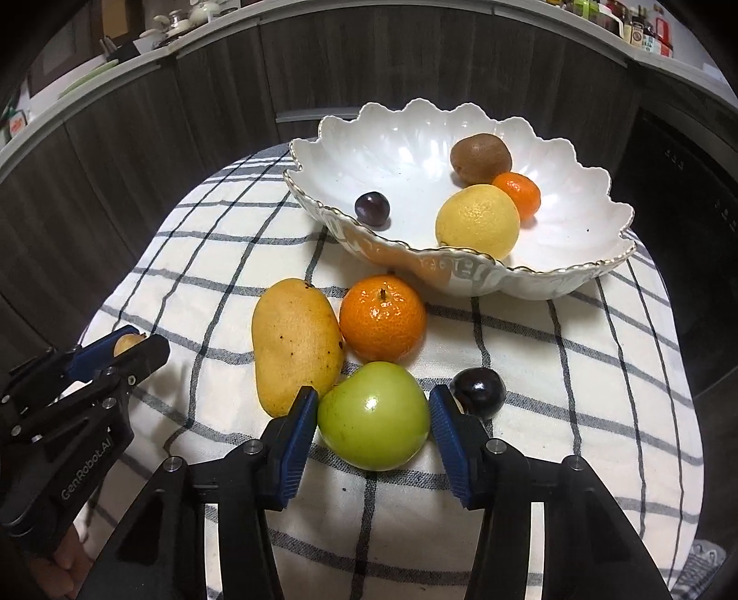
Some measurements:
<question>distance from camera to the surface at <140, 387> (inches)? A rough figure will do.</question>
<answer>about 6 in</answer>
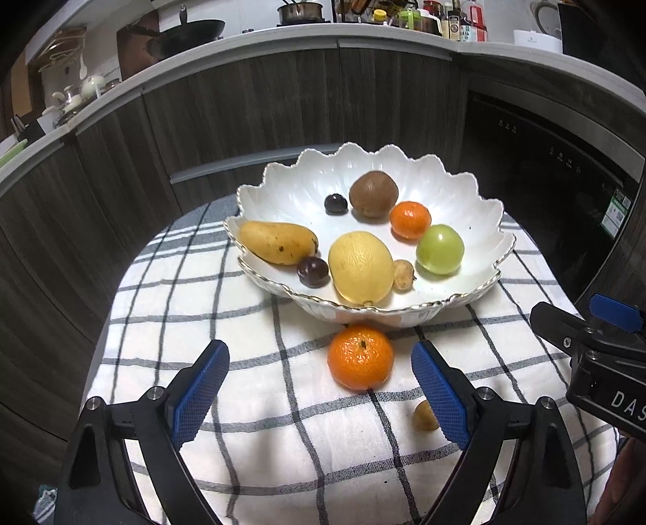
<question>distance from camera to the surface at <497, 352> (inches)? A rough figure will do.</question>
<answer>about 7 in</answer>
